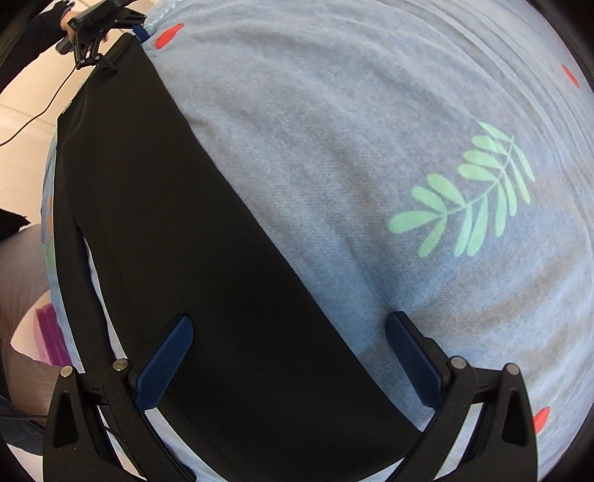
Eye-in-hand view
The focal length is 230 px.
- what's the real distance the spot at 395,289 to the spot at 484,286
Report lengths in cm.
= 4.8
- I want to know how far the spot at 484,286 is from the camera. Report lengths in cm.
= 7.9
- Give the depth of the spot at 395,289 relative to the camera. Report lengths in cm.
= 9.2
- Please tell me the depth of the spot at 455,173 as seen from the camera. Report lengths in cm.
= 8.5
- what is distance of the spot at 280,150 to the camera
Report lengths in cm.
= 10.9
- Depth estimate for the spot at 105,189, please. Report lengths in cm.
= 13.5
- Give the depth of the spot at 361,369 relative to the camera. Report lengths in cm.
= 9.5
